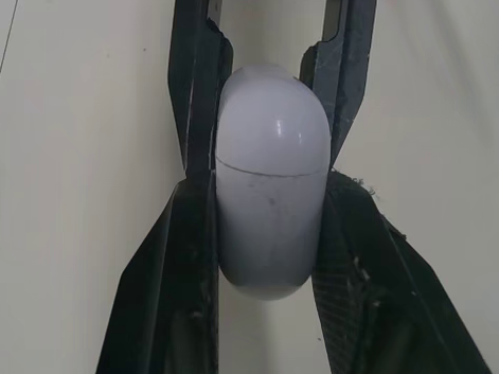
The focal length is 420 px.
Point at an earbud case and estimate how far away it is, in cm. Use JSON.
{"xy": [272, 159], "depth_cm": 7.1}
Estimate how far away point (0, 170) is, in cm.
24.5
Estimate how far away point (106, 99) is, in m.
0.252
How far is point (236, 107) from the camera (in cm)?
7.6
